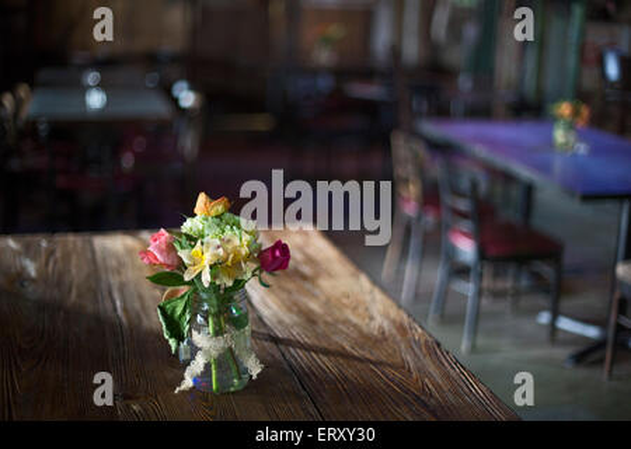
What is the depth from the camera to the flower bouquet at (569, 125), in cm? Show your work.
Edges: (570, 99), (570, 151)
Actual span across the view ≈ 25.6 cm
Span in the image = 151 - 99 = 52 px
Focal length ≈ 800 px
Depth = focal length · actual span / span in the image = 800 · 25.6 / 52 = 393.8 cm
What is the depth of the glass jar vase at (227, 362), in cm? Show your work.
Edges: (237, 292), (236, 390)
Actual span across the view ≈ 19.9 cm
Span in the image = √((237 - 236)² + (390 - 292)²) = 98 px
Depth = focal length · actual span / span in the image = 800 · 19.9 / 98 = 162.4 cm
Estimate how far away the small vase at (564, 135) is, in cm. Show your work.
Edges: (564, 119), (564, 151)
Actual span across the view ≈ 15.8 cm
Span in the image = 151 - 119 = 32 px
Depth = focal length · actual span / span in the image = 800 · 15.8 / 32 = 395.0 cm
